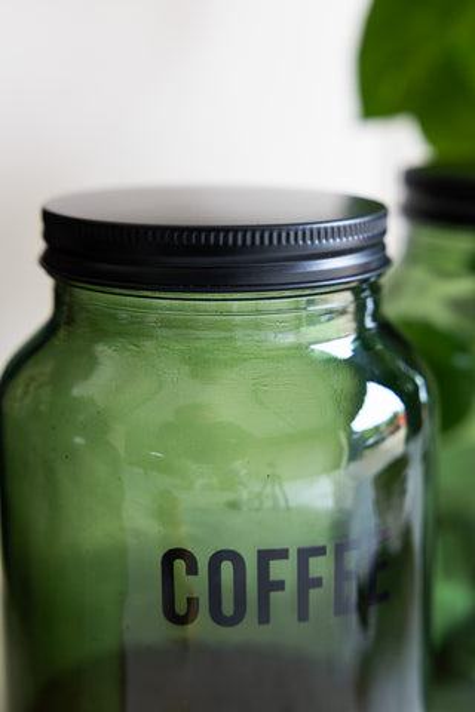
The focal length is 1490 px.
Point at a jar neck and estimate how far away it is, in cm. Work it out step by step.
Position in the image: (218, 312)
Edge pixels: (55, 312), (376, 312)
Span in the image = 376 - 55 = 321 px
Physical span ≈ 9.3 cm
Depth = focal length × physical span / span in the image = 1490 × 9.3 / 321 = 43.2 cm
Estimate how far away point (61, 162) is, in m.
0.545
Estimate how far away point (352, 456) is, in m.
0.432
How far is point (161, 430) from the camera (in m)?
0.417
